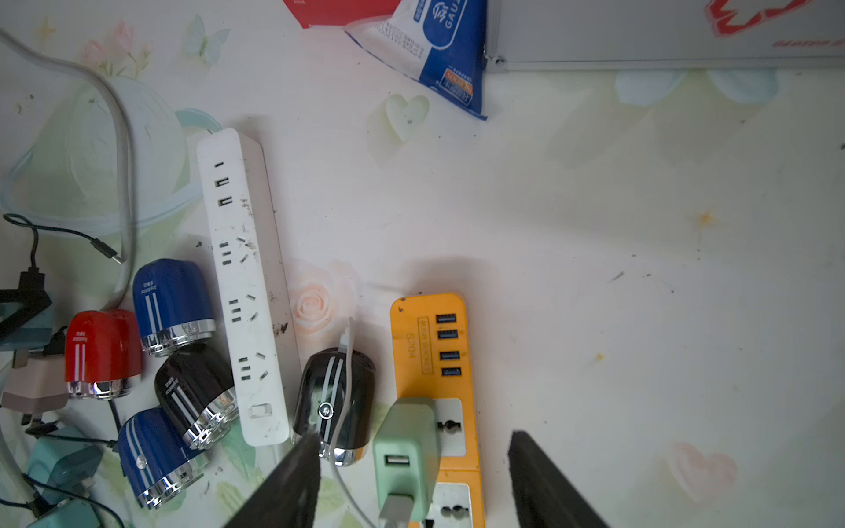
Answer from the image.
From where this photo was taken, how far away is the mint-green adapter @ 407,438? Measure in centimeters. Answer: Approximately 14.7 centimeters.
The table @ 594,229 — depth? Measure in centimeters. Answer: Close to 20.1 centimeters.
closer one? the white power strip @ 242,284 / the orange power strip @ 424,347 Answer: The orange power strip, by the look of it.
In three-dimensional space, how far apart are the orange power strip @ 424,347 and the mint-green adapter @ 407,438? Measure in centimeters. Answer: About 5.7 centimeters.
